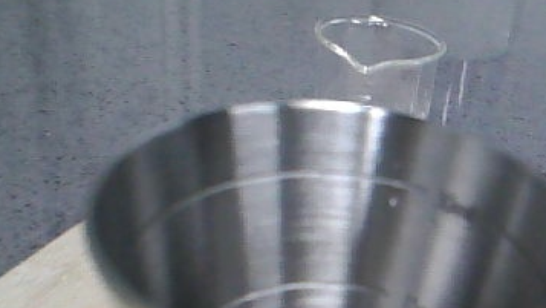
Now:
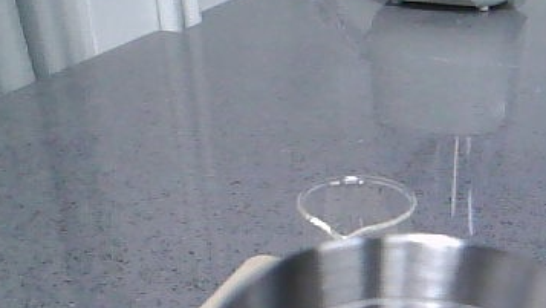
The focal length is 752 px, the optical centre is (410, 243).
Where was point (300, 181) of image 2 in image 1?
[301, 53]
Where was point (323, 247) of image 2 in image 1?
moved
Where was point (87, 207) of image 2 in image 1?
[68, 46]
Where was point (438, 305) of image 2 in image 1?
moved
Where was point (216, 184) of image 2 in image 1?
[210, 44]
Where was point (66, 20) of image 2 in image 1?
out of view
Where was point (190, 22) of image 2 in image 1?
out of view
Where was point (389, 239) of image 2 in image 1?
moved
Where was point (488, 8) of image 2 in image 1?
out of view
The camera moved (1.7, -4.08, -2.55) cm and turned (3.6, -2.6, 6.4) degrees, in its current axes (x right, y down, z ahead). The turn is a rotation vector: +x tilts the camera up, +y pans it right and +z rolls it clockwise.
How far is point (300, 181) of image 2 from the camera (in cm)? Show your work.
Match in image 1: (301, 53)
Lens distortion: small
Without the rotation = (301, 53) rotated by (-3.6, 2.6, -6.4) degrees = (319, 115)
Shift in y = 115 - 181 = -66 px
Pixels from centre = 115 - 243 = -128 px
Depth = (focal length * move down - pixels from centre * move ahead) / shift = (752 * (-4.08) - (-128) * (-2.55)) / (-66) = (-3068.16 - 326.4) / (-66) = -3394.56 / (-66) = 51.4 cm
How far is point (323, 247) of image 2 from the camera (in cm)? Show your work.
Match in image 1: it moved, so can't triangulate
Estimated depth: about 9.1 cm
